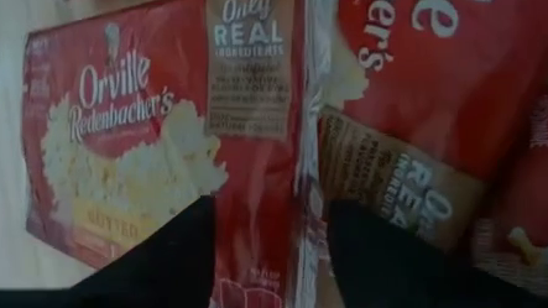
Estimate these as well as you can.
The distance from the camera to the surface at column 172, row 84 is 0.119 metres.
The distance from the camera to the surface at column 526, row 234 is 0.083 metres.
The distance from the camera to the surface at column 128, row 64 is 0.131 metres.
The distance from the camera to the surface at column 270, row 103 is 0.100 metres.
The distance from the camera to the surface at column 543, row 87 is 0.078 metres.
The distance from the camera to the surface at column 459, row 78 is 0.081 metres.
